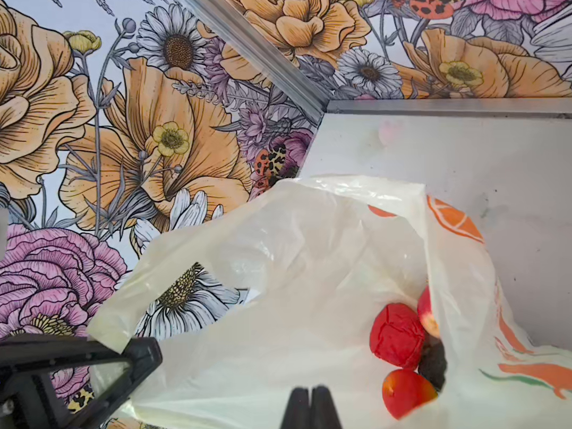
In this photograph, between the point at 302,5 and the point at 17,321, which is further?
the point at 17,321

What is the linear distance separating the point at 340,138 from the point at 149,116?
353 mm

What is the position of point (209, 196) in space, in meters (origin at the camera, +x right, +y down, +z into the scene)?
(-0.150, -0.034, 0.725)

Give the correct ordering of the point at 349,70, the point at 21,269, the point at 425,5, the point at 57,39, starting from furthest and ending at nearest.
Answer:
the point at 349,70, the point at 21,269, the point at 57,39, the point at 425,5

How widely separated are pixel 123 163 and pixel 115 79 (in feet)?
0.419

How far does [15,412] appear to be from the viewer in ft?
0.608

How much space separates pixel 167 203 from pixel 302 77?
367mm

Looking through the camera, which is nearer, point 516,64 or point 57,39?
point 516,64

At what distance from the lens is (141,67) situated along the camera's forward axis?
606 mm

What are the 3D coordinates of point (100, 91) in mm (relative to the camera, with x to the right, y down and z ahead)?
(-290, -183, 580)

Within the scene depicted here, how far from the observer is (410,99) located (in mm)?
639

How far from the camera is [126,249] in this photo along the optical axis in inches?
25.76

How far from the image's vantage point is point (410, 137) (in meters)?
0.584

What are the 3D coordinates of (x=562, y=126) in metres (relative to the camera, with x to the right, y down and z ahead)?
(0.347, -0.103, 0.421)

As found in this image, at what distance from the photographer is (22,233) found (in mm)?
564

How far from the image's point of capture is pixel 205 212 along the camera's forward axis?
72.7 cm

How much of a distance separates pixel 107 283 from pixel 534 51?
2.352 ft

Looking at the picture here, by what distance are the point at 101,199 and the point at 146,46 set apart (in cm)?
24.9

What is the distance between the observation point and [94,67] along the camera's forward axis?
1.866ft

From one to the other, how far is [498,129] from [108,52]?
599 millimetres

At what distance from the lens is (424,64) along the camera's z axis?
526 millimetres

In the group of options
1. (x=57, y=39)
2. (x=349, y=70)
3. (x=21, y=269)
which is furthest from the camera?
(x=349, y=70)
